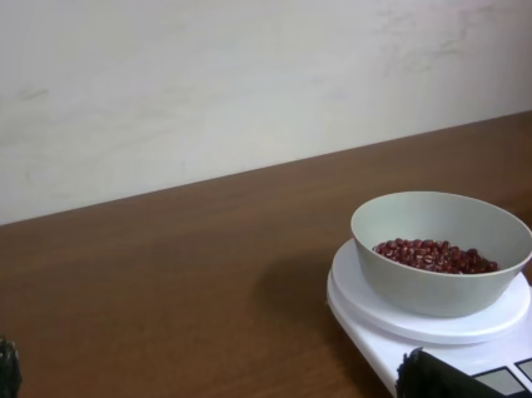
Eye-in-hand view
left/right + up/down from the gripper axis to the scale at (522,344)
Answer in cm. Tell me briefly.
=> Shift 21.1 centimeters to the right and 12.2 centimeters down.
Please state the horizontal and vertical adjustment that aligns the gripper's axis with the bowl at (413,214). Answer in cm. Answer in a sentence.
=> The gripper should go 17.2 centimeters to the right and 7.4 centimeters down.
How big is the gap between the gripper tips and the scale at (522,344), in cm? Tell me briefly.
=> 28.2 centimeters, roughly.
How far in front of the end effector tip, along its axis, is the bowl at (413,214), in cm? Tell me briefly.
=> The bowl at (413,214): 25.1 centimeters.
